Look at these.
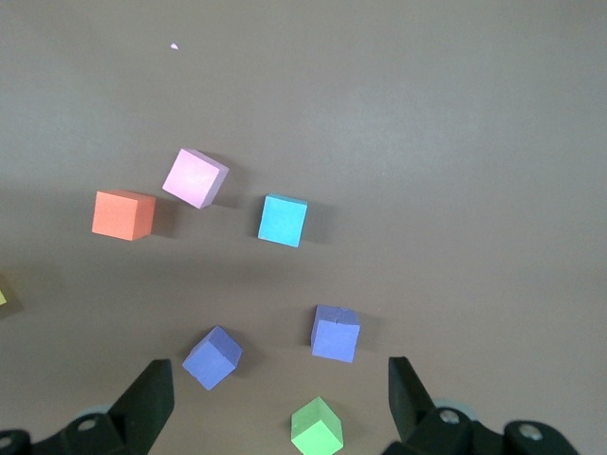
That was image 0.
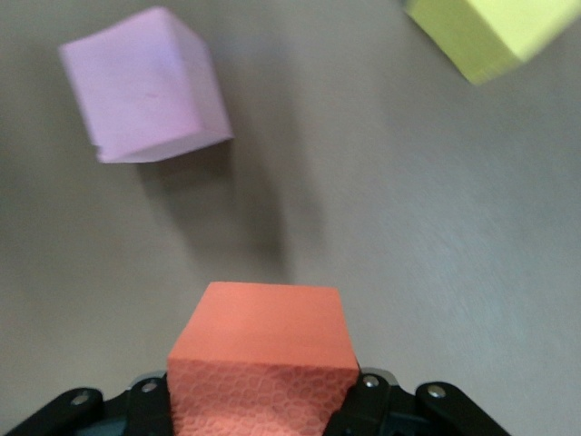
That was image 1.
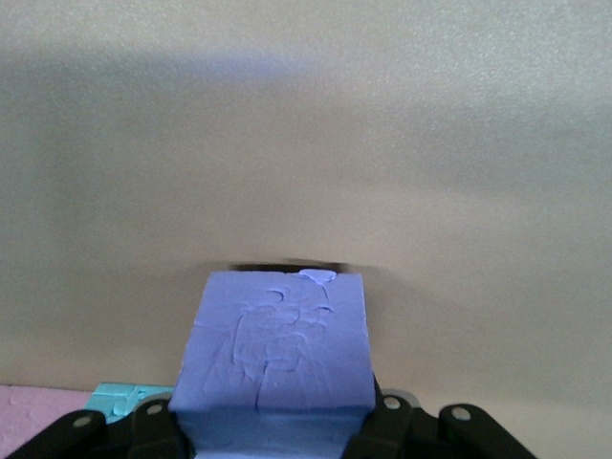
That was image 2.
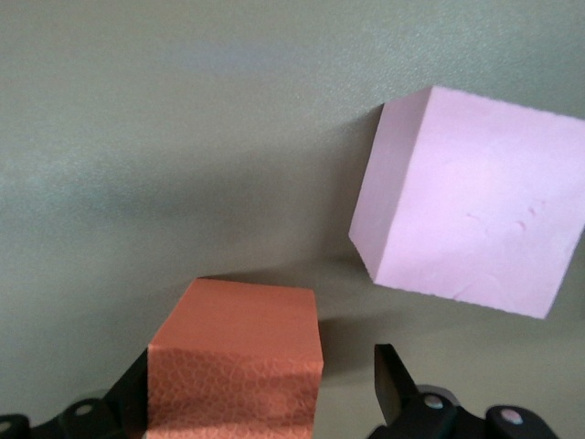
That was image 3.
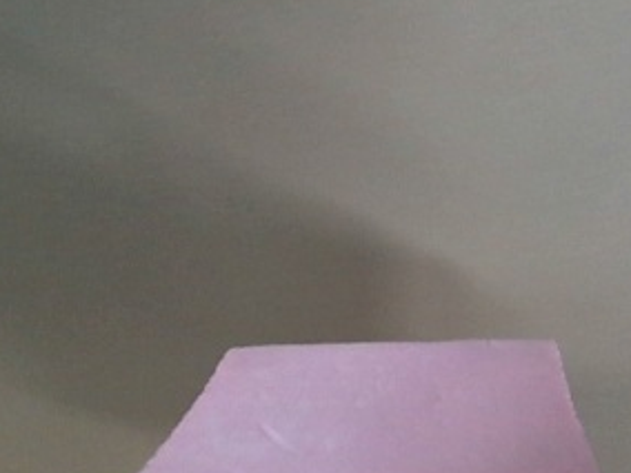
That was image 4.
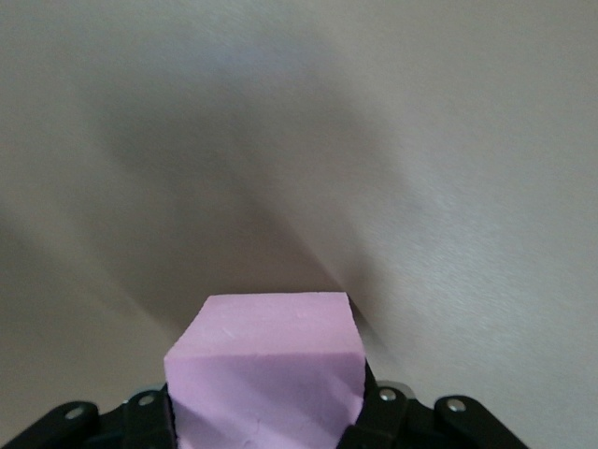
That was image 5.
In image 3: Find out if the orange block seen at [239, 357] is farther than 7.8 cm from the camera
yep
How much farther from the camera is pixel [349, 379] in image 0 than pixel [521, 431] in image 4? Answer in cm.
49.6 cm
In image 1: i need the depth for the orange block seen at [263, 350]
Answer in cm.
11.5 cm
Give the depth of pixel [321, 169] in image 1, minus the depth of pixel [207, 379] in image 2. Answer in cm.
12.1 cm
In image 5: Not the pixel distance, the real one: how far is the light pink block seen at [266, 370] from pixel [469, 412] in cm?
6.0 cm
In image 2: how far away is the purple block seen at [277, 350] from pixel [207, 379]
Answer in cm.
2.3 cm
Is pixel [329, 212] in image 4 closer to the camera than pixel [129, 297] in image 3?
nope
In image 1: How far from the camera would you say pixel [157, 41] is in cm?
17.3 cm
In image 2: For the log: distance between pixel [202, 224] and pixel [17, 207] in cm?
8.0 cm
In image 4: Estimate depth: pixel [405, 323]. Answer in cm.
23.2 cm
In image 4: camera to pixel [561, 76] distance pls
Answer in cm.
20.7 cm
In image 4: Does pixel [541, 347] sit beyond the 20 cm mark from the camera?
nope
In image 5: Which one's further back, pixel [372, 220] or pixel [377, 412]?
pixel [372, 220]
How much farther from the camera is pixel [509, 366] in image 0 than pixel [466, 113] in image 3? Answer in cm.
50.6 cm
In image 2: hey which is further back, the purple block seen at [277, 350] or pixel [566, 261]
pixel [566, 261]
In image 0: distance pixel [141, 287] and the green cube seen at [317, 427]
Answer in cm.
35.8 cm
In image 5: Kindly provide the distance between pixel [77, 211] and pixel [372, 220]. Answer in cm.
14.3 cm
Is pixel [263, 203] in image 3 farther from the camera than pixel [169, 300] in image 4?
nope
